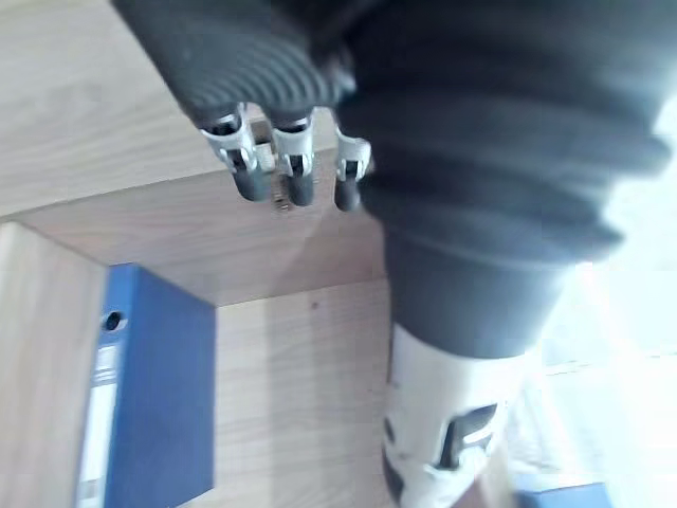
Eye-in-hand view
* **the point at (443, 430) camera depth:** 8.6 cm
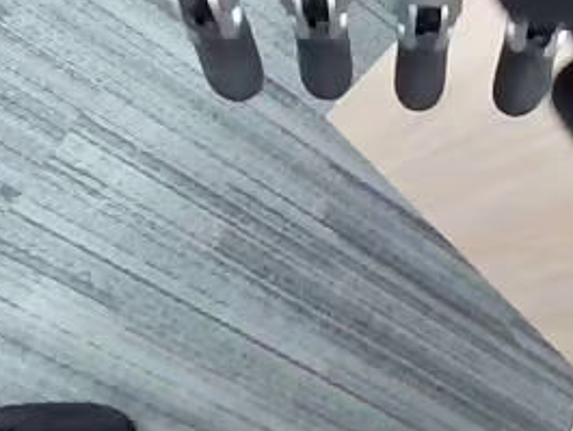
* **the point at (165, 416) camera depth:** 57.9 cm
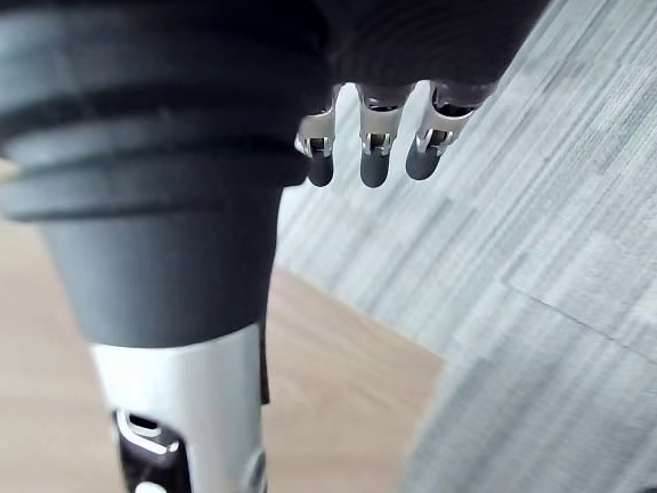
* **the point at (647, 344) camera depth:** 49.5 cm
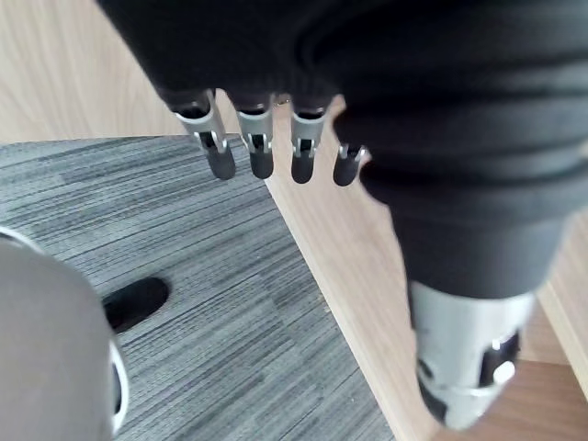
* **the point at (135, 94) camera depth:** 41.3 cm
